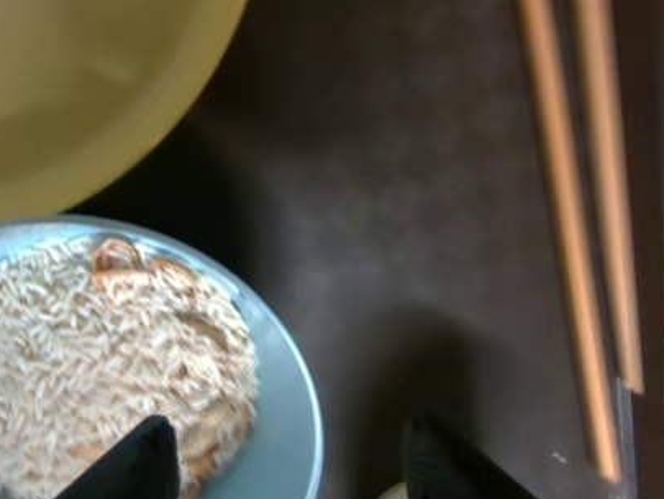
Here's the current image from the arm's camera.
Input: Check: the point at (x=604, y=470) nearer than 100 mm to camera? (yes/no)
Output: no
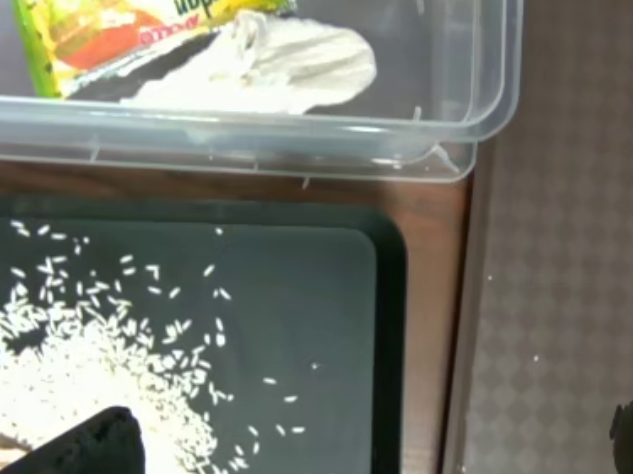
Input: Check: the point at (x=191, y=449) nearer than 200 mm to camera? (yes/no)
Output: no
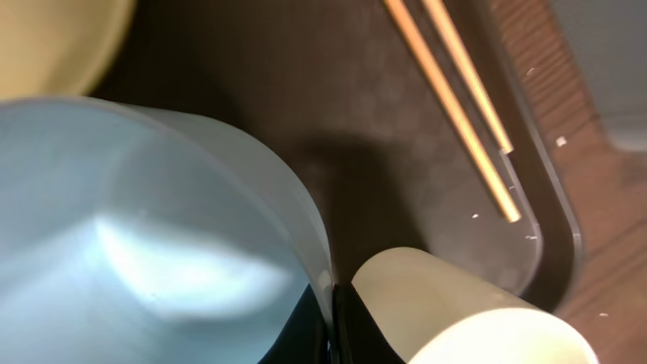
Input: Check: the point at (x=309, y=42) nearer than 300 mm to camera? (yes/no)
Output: yes
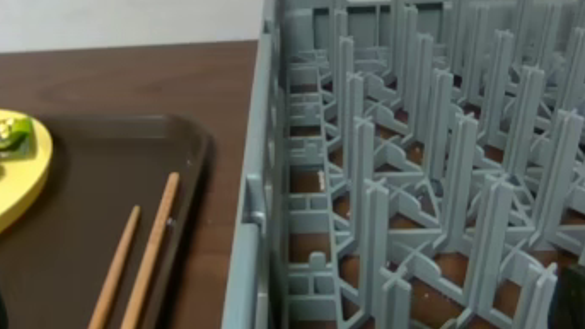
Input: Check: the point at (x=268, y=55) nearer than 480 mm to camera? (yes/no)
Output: yes
